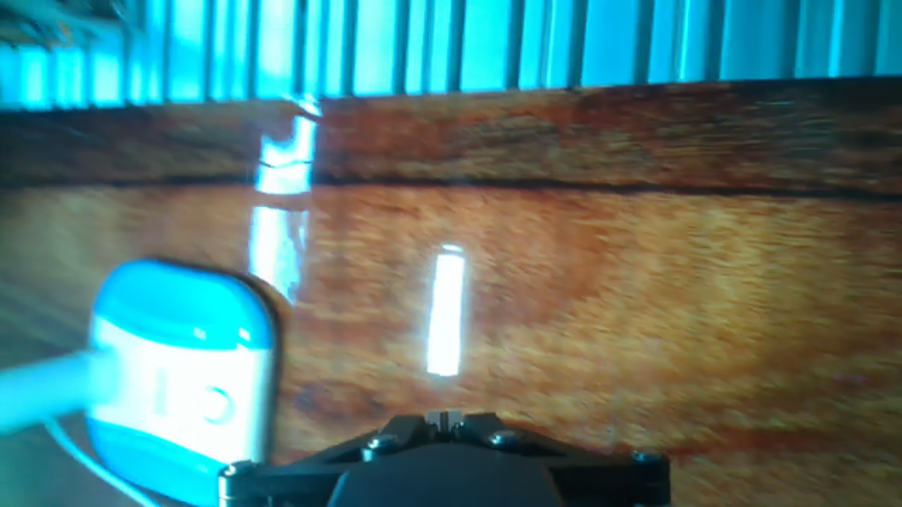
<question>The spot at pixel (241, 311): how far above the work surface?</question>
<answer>It's 24 mm up.</answer>
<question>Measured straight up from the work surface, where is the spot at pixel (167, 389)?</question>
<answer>It's 33 mm up.</answer>
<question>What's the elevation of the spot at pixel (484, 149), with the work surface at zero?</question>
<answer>It's 0 mm up.</answer>
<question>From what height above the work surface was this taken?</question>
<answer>It's 399 mm up.</answer>
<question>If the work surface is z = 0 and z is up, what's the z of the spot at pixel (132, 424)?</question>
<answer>Its height is 31 mm.</answer>
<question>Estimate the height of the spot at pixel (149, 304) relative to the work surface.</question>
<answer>It's 28 mm up.</answer>
